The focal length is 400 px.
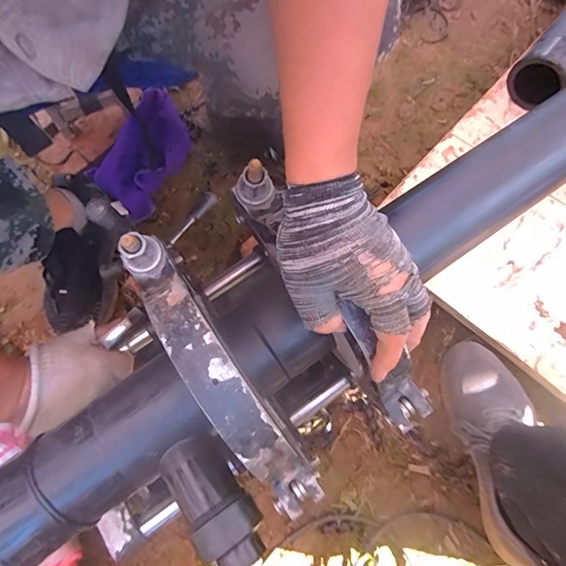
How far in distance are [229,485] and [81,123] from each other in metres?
0.72

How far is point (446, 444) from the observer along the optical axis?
22.46 inches

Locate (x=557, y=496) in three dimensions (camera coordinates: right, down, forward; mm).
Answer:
(249, 194, 362)

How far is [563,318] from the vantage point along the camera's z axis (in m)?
0.56

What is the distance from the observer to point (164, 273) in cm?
34.8

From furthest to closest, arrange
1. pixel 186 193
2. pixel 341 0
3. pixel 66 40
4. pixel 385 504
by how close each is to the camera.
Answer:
pixel 186 193
pixel 385 504
pixel 66 40
pixel 341 0

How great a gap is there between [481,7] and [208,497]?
97.5 centimetres

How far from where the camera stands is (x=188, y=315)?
296 millimetres

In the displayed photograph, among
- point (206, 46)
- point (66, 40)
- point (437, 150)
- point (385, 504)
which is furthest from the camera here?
point (437, 150)

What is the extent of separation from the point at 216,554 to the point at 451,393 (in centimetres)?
36.4

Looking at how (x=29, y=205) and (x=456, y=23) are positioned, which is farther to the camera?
(x=456, y=23)

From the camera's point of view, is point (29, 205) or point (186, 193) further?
point (186, 193)

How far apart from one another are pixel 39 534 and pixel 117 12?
432 mm

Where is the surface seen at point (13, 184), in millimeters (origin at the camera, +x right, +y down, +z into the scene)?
(-377, -138, 559)

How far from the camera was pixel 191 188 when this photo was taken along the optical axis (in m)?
0.74

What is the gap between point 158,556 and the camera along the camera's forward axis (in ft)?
1.83

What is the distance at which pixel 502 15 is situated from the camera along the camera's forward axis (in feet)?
2.56

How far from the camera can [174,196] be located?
74.3 cm

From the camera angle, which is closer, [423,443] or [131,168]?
[423,443]

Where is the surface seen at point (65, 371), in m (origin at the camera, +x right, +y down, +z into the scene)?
(-0.228, 0.092, 0.418)

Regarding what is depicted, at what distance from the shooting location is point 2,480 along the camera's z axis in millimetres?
329

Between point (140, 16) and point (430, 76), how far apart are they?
0.57m

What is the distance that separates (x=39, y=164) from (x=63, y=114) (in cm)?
10.3
